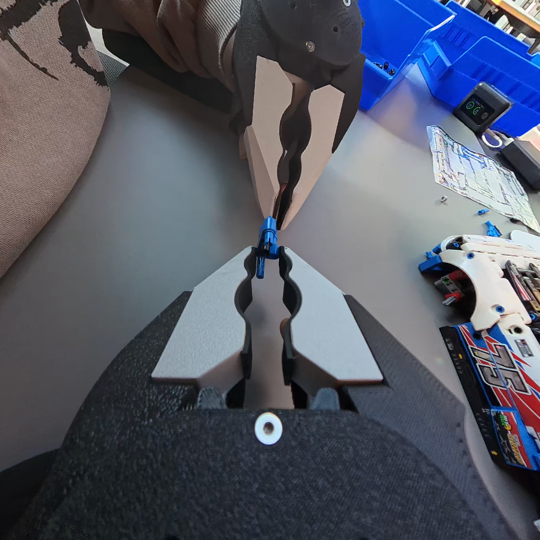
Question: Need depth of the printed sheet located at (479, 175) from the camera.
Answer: Roughly 38.4 centimeters from the viewpoint.

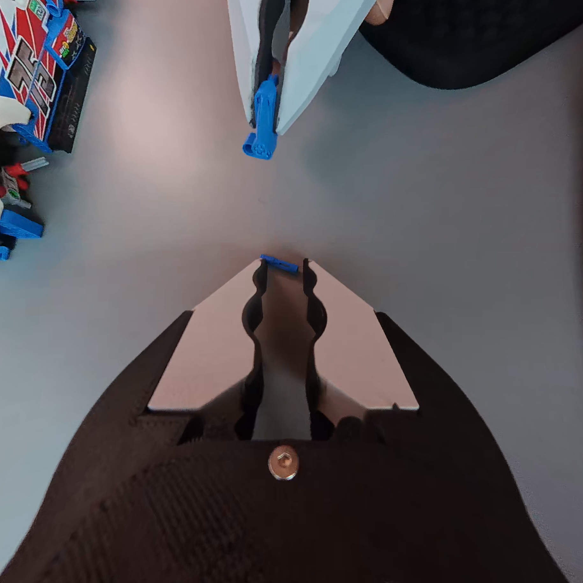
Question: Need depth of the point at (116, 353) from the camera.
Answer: Roughly 14.7 centimeters from the viewpoint.

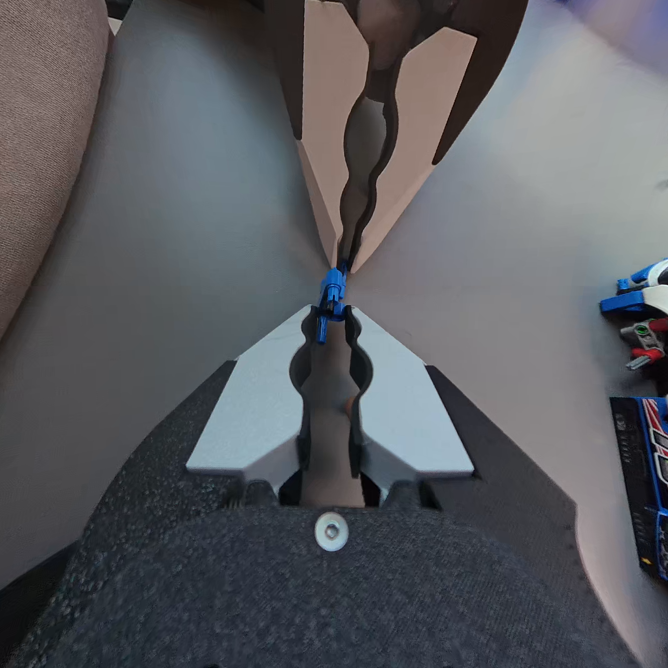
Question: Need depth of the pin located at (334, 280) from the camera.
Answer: Roughly 13.1 centimeters from the viewpoint.

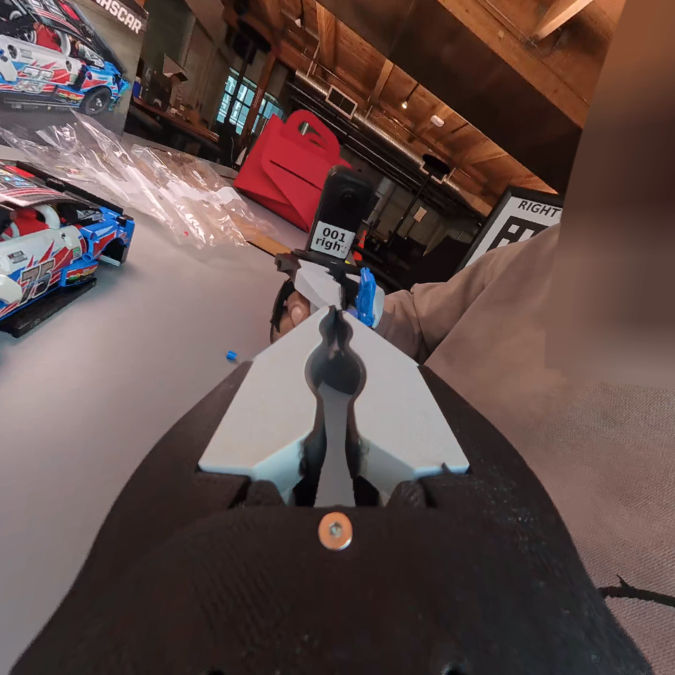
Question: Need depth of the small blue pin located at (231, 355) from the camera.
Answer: Roughly 27.5 centimeters from the viewpoint.

